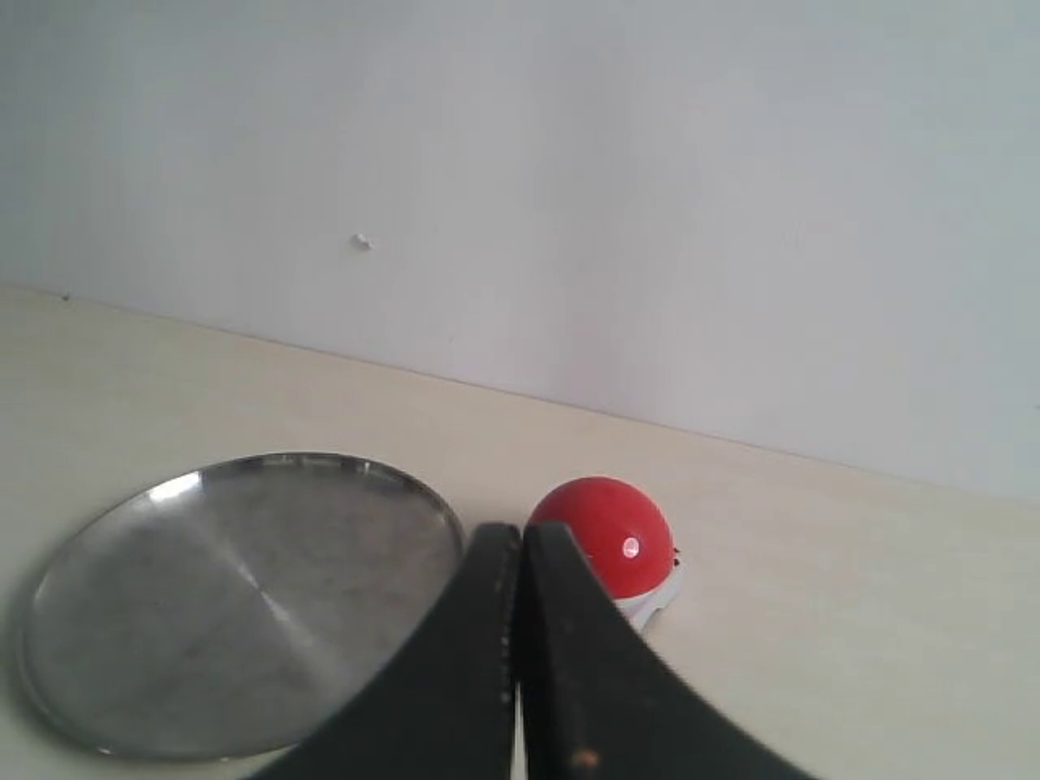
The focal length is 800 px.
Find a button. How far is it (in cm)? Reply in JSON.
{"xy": [605, 533], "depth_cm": 46.4}
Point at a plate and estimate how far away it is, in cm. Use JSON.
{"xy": [229, 603], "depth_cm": 48.8}
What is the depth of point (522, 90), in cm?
60.2
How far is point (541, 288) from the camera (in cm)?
67.6
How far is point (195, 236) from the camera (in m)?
0.802
